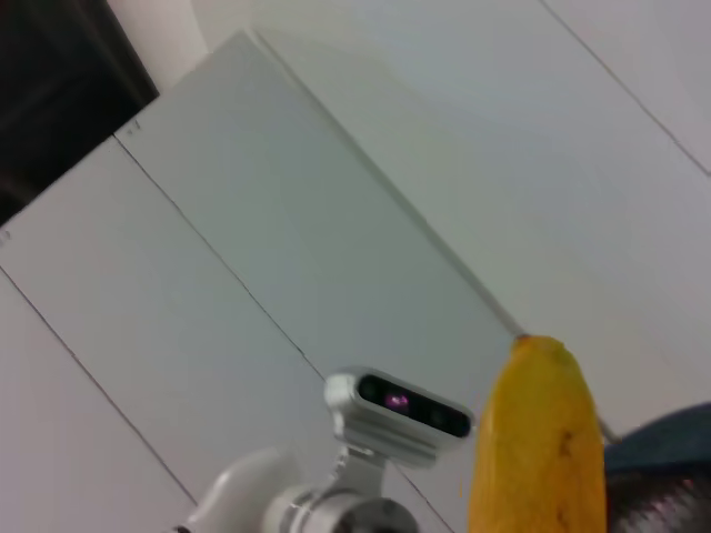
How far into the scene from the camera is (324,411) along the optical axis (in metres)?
1.41

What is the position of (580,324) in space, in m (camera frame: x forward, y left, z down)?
(1.096, -0.353, 0.089)

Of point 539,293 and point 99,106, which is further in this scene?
point 99,106

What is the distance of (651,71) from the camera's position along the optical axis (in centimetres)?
55.5

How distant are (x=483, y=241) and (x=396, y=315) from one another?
306 mm

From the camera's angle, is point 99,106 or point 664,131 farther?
point 99,106

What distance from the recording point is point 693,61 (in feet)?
1.68

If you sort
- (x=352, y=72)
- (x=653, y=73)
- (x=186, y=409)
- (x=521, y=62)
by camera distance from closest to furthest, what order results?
(x=653, y=73) → (x=521, y=62) → (x=352, y=72) → (x=186, y=409)

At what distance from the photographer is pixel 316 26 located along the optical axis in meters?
1.10

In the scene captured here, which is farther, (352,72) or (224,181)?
(224,181)

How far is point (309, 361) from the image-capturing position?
1.42 meters

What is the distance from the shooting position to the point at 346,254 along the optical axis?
4.674ft

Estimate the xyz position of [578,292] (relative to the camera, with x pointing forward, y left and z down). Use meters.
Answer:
(1.002, -0.319, 0.034)

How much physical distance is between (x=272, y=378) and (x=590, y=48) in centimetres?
101.0

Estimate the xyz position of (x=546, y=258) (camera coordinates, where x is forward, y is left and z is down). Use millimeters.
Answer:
(1007, -273, -18)

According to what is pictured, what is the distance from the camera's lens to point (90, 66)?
135.52 inches

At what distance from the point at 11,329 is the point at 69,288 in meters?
0.15

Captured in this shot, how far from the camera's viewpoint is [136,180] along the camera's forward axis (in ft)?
4.81

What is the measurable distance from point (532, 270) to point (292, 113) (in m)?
0.65

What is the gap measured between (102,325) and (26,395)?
0.22m

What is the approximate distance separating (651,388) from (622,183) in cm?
46.6

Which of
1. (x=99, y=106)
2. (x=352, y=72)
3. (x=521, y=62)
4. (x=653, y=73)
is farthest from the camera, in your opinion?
(x=99, y=106)

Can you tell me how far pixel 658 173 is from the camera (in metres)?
0.64
